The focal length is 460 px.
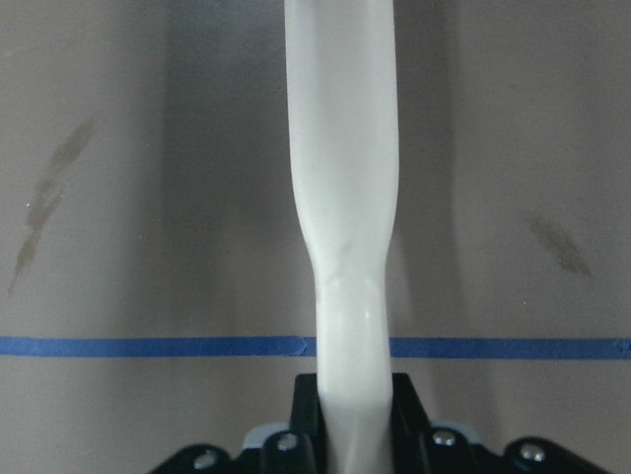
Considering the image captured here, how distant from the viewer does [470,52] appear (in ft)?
0.744

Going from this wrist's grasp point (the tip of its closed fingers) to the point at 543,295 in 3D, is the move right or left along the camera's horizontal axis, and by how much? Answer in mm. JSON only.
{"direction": "right", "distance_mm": 97}

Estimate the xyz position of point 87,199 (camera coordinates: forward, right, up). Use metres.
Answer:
(0.250, -0.125, 0.020)

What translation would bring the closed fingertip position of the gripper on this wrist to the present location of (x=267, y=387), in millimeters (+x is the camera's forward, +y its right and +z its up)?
(74, -37, -19)

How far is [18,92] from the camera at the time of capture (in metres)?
0.256

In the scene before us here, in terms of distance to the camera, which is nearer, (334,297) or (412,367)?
(334,297)

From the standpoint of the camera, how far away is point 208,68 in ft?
0.797

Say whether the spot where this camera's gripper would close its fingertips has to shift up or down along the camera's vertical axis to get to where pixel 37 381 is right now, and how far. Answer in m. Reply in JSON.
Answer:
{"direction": "down", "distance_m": 0.022}

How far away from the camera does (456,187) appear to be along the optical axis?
226mm

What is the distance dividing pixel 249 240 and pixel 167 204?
4.9cm

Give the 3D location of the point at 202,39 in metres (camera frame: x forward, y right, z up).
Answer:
(0.244, -0.061, 0.105)

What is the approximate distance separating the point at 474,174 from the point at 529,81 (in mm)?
52

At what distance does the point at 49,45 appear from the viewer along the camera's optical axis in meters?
0.255

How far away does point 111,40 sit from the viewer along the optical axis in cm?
25.0

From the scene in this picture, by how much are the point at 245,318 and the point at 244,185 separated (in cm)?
6.9

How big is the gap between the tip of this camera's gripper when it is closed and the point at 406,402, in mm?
32

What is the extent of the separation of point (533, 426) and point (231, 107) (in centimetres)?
21.8

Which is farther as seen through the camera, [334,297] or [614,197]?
[614,197]

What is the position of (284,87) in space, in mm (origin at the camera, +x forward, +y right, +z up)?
(238, -17, 78)

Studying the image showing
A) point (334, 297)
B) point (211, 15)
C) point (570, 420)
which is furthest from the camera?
point (211, 15)

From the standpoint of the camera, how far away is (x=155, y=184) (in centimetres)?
24.5

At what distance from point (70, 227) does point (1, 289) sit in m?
0.054

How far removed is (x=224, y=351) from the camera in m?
0.238

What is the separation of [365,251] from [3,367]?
9.02 inches

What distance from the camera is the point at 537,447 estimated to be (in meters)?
0.106

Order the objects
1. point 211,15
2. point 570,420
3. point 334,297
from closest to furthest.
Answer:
point 334,297 < point 570,420 < point 211,15

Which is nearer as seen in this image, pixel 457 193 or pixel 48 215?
pixel 457 193
